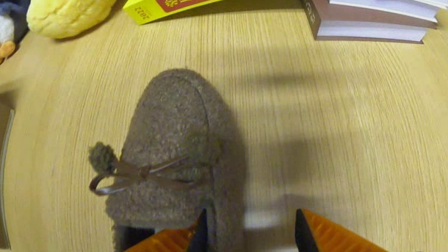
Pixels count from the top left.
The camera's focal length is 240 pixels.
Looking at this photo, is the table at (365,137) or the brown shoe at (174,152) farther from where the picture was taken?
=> table
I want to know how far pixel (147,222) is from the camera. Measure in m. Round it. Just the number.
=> 0.13
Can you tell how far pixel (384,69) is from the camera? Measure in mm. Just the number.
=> 201
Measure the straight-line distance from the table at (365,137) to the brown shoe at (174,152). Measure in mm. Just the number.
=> 154
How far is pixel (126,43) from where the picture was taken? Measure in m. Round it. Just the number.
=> 0.28
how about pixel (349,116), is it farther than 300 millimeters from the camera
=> No
